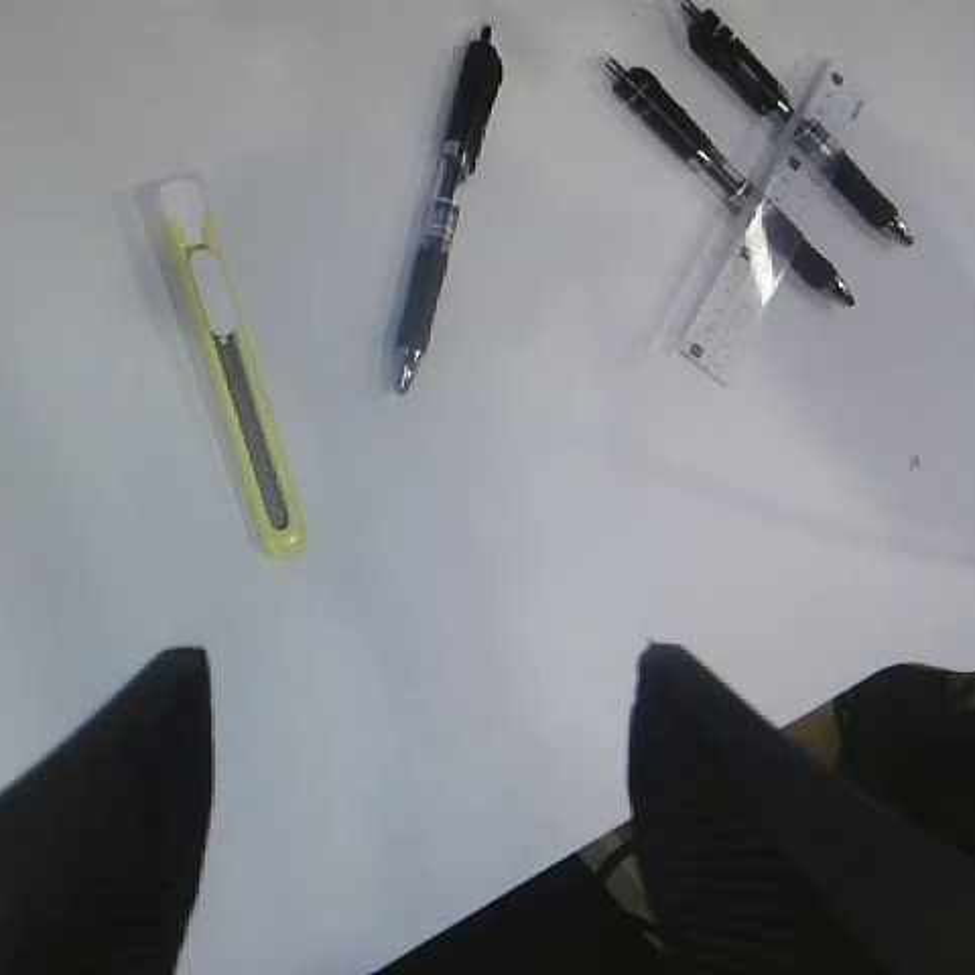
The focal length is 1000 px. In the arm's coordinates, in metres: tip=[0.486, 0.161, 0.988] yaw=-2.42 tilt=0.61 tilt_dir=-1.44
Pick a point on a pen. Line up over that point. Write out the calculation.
Pen: pixel (482, 72)
Spot straight below the gripper: (170, 630)
Gap right in the picture ≈ 0.106 m
Gap up in the picture ≈ 0.205 m
Picture right, in the arm's axes = (cos(yaw), sin(yaw)) = (cos(-2.42), sin(-2.42)) = (-0.751, -0.661)
Picture up, in the arm's axes = (-sin(yaw), cos(yaw)) = (0.661, -0.751)
Move = gap right · picture right + gap up · picture up = 0.106 · (-0.751, -0.661) + 0.205 · (0.661, -0.751) = (0.056, -0.224) m
Target = tip + move = (0.486, 0.161) + (0.056, -0.224) = (0.542, -0.063) m
Length of the move = √(0.056² + (-0.224)²) = 0.231 m
Lined up already (within 0.02 m)? 0.231 ≥ 0.02, so no
